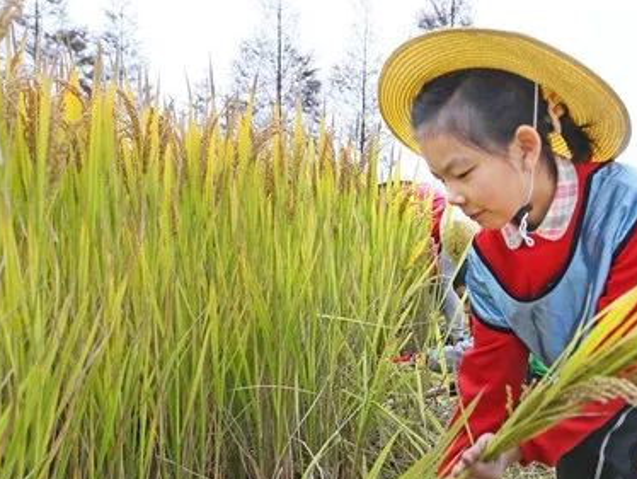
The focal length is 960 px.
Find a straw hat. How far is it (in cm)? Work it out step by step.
Location: (505, 58)
Edge pixels: (385, 60), (625, 106)
Apparent size = sqrt((625 - 385)^2 + (106 - 60)^2) = 244 px
Actual size: about 40.0 cm
Distance from the camera = focal length * actual size / apparent size = 960 * 40.0 / 244 = 157.4 cm
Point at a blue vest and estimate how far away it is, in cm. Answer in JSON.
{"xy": [590, 268], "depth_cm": 156.4}
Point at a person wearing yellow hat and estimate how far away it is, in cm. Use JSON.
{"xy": [547, 288], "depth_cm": 158.7}
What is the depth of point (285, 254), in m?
1.766
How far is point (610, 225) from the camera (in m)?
1.545
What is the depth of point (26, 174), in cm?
123.1
